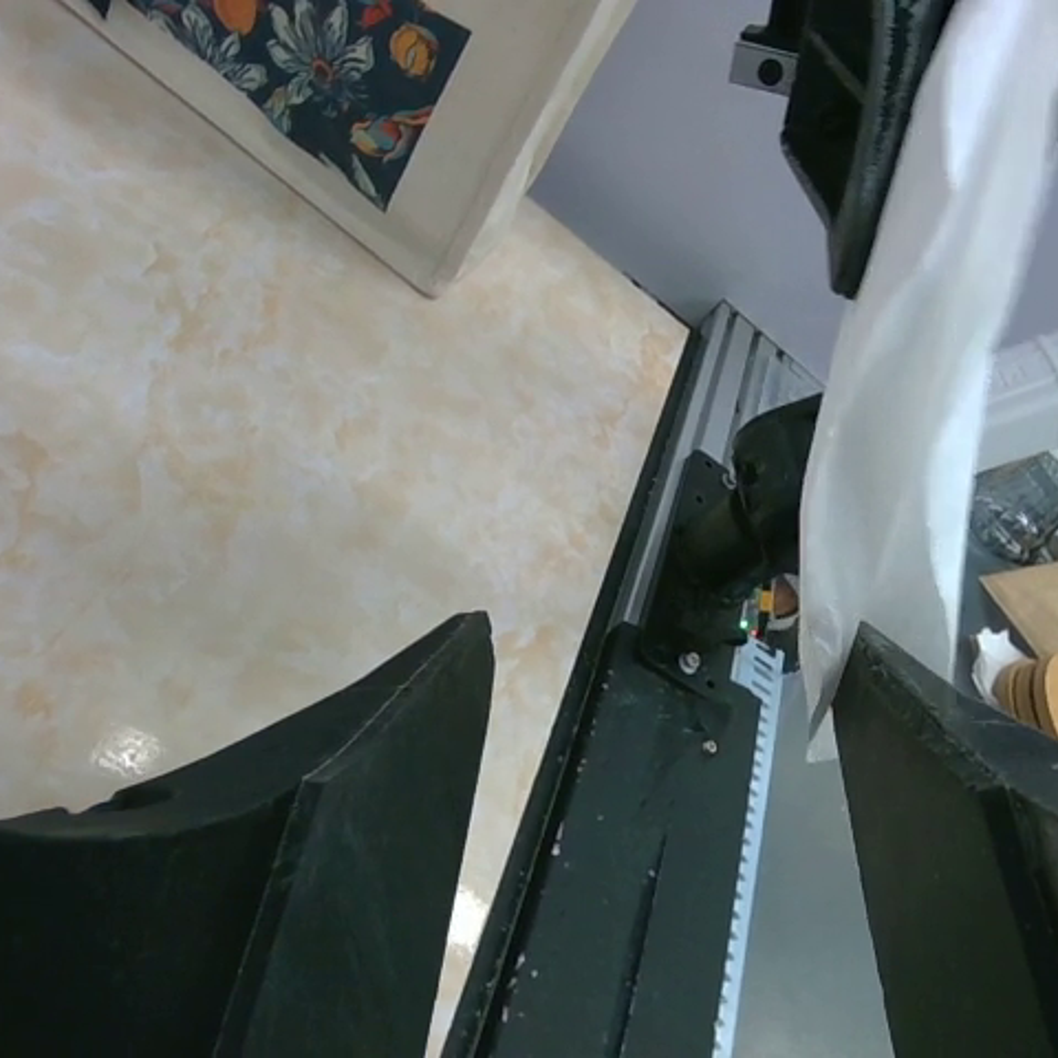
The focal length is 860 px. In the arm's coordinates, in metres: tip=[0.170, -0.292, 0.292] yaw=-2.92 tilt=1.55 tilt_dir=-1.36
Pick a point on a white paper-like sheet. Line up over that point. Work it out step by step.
White paper-like sheet: at (900, 408)
Where the gripper would land: (242, 950)
Gap right in the image ≈ 0.011 m
Gap up in the image ≈ 0.020 m
Image right, in the arm's axes = (cos(yaw), sin(yaw)) = (cos(-2.92), sin(-2.92)) = (-0.976, -0.220)
Image up, in the arm's axes = (-sin(yaw), cos(yaw)) = (0.220, -0.976)
Move = gap right · image right + gap up · image up = 0.011 · (-0.976, -0.220) + 0.020 · (0.220, -0.976) = (-0.006, -0.022) m
Target = tip + move = (0.170, -0.292) + (-0.006, -0.022) = (0.164, -0.314) m
Distance to move = √((-0.006)² + (-0.022)²) = 0.023 m
Lined up before moving (within 0.02 m)? 0.023 ≥ 0.02, so no
